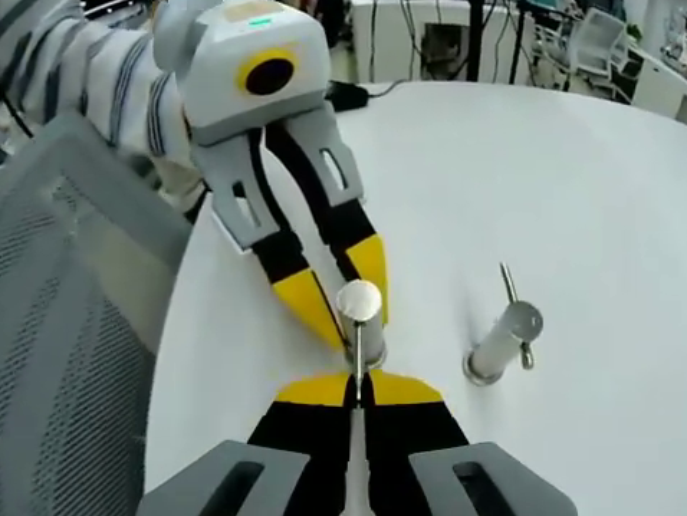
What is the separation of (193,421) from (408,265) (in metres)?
0.182

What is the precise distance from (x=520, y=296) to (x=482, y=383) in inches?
2.76

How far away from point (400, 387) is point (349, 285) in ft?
0.164

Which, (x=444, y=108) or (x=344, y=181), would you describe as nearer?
(x=344, y=181)

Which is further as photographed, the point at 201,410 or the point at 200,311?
the point at 200,311

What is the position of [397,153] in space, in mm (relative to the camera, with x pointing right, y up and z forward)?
(56, 108, 298)

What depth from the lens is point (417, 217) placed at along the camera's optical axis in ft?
0.788

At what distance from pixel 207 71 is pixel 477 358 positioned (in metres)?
0.188

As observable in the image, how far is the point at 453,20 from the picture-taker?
135.6cm

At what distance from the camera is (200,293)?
0.215 m

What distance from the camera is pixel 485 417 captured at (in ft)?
0.469

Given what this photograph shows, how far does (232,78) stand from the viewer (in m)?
0.103

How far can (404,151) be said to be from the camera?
29.8 centimetres

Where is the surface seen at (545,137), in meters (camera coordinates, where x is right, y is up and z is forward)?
(0.257, 0.150, 0.303)

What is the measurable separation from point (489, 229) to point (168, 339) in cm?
26.1

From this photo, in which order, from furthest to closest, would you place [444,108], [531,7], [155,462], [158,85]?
1. [531,7]
2. [444,108]
3. [158,85]
4. [155,462]

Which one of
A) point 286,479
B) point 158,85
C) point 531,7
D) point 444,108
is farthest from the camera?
point 531,7

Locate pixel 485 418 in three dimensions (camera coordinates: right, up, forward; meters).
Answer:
(0.079, -0.093, 0.142)

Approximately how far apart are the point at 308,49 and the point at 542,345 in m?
0.212

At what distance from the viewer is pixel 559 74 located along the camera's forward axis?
1.635m

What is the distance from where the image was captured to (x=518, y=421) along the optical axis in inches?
5.39

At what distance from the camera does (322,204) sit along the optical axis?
0.163 m
